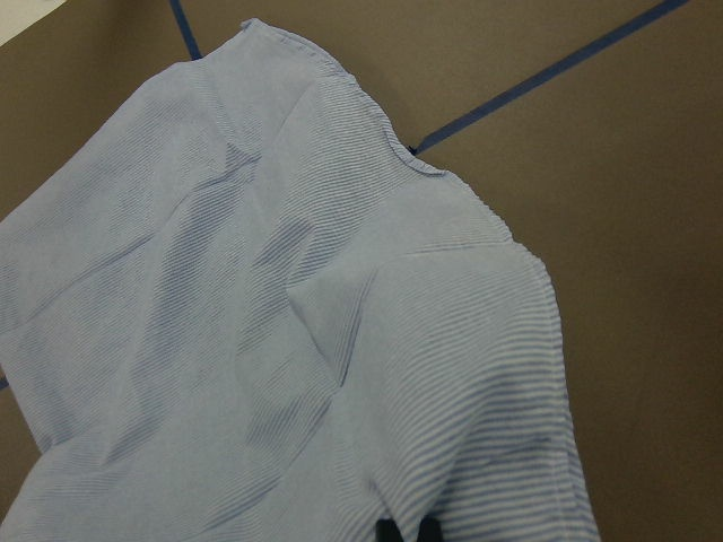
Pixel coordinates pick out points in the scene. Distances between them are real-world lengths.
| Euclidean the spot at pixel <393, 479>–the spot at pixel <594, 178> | 27 cm |
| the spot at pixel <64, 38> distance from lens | 56 cm |
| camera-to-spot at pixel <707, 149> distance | 33 cm |
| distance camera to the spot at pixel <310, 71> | 42 cm |
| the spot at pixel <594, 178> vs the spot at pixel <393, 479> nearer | the spot at pixel <393, 479> |
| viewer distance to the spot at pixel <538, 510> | 16 cm |
